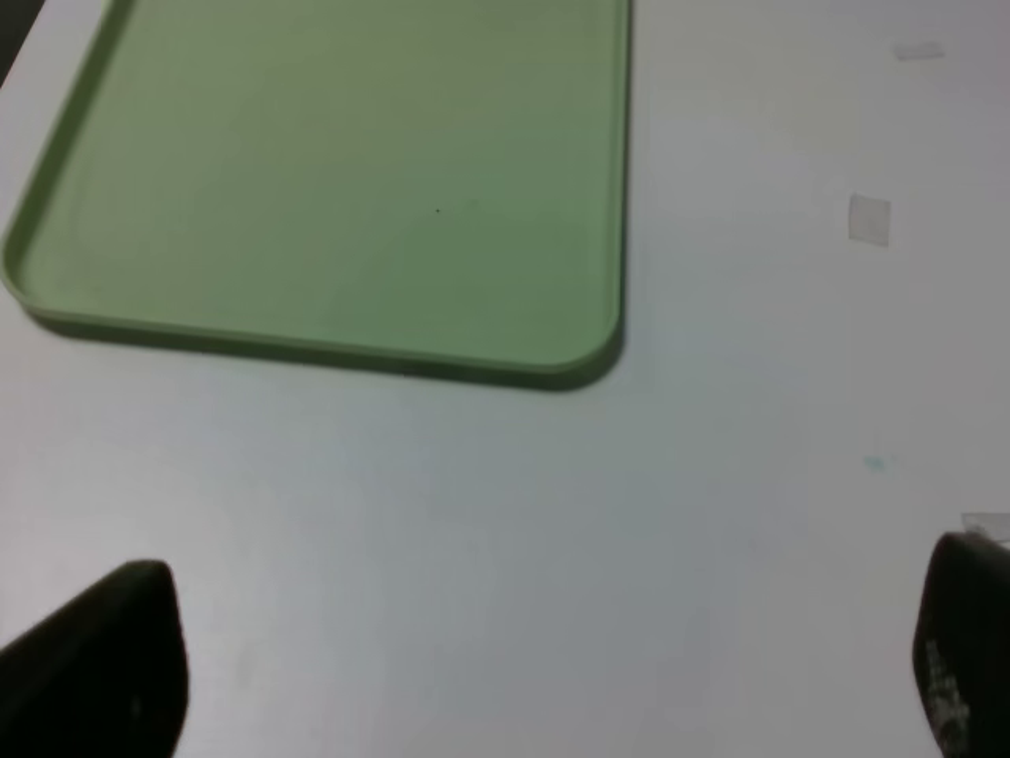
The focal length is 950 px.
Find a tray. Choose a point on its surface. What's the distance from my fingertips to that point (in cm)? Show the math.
Where the fingertips would meet: at (538, 618), depth ≈ 12.4 cm
Tray: at (344, 182), depth ≈ 43.3 cm
Forward = object depth - fingertip depth = 43.3 - 12.4 = 30.9 cm
Right of the fingertips ≈ -7.9 cm
Down from the fingertips ≈ -12.1 cm
Total distance = sqrt(forward^2 + right^2 + down^2) = sqrt(30.9^2 + (-7.9)^2 + (-12.1)^2) = 34.1 cm
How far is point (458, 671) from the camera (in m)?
0.326
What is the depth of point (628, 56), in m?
0.488
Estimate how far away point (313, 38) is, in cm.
47.9
